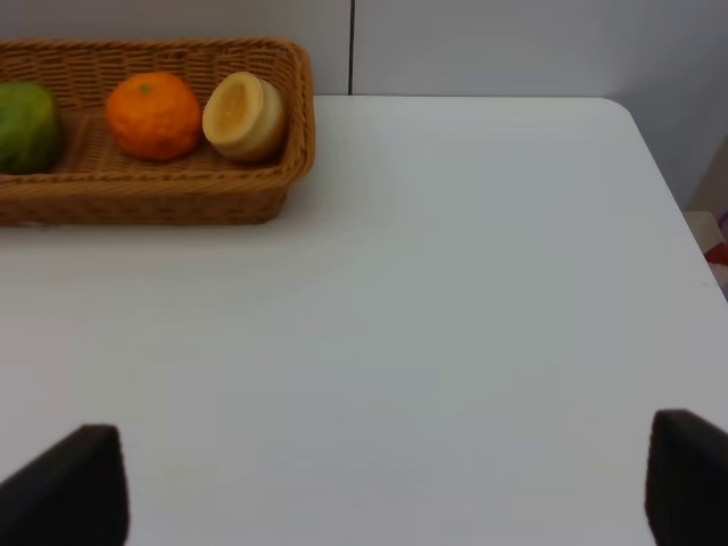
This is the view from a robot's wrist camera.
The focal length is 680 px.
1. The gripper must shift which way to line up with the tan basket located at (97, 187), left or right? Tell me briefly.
Hmm, left.
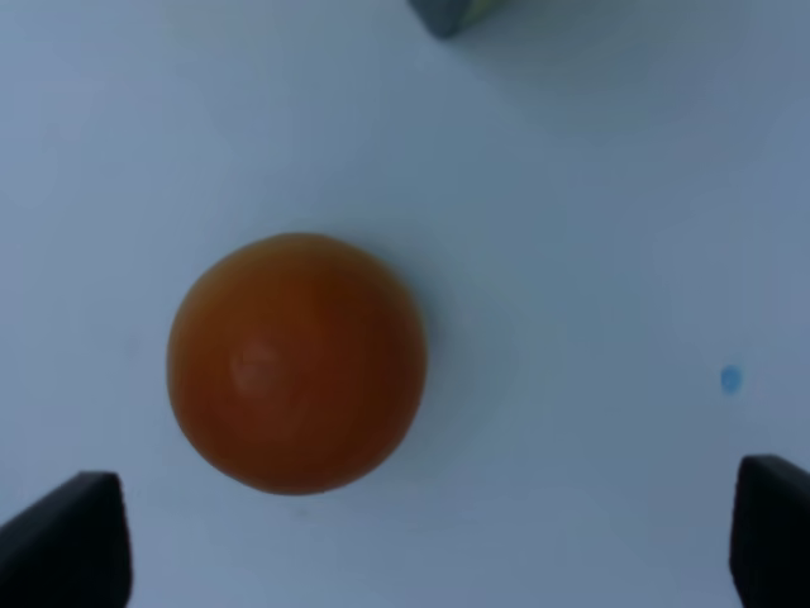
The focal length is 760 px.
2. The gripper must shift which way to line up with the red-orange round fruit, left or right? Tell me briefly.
Hmm, left.
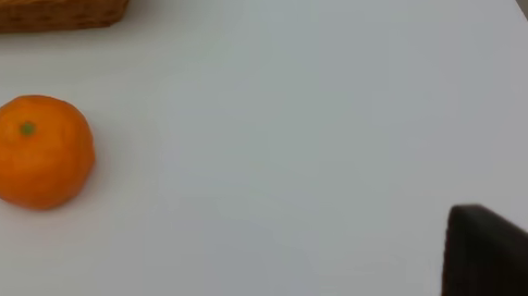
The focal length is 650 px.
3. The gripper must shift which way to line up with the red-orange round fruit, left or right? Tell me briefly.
Hmm, left.
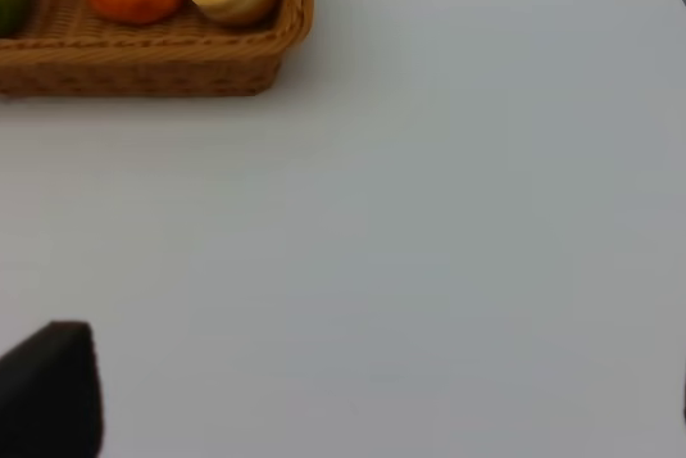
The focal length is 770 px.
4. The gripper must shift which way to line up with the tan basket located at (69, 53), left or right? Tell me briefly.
Hmm, left.
